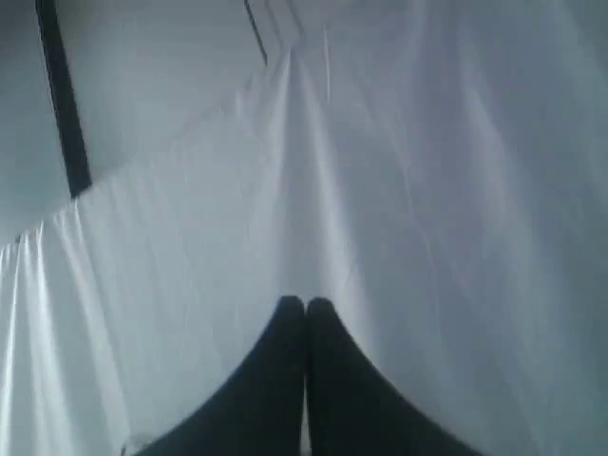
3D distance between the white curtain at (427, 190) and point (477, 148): 10.5cm.
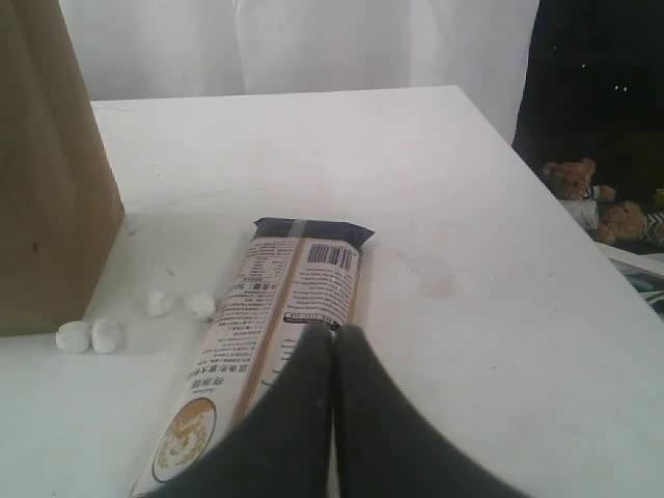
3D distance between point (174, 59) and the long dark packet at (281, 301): 53.0cm.
